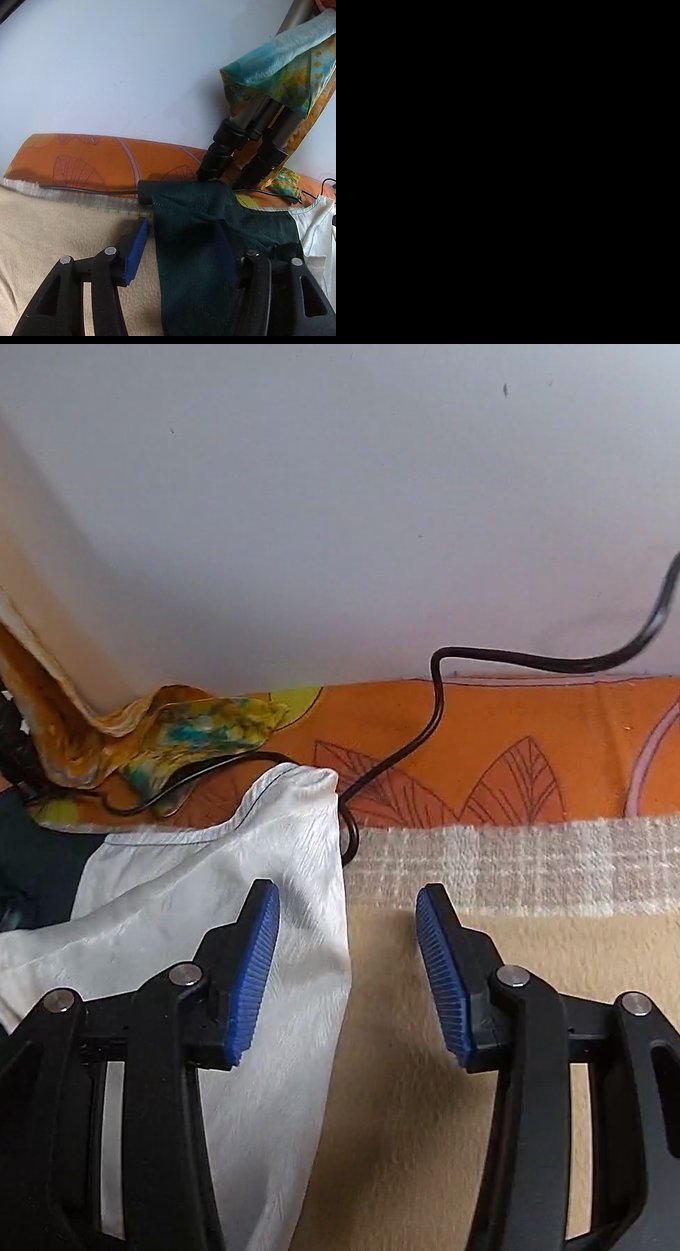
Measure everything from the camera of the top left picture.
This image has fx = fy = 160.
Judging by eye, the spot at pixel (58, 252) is 8.7 centimetres from the camera.
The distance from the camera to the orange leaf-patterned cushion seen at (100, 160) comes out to 15.9 centimetres.
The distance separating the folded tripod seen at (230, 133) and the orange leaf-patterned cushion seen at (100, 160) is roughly 13.2 centimetres.
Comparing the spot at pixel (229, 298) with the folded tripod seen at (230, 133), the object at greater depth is the folded tripod seen at (230, 133).
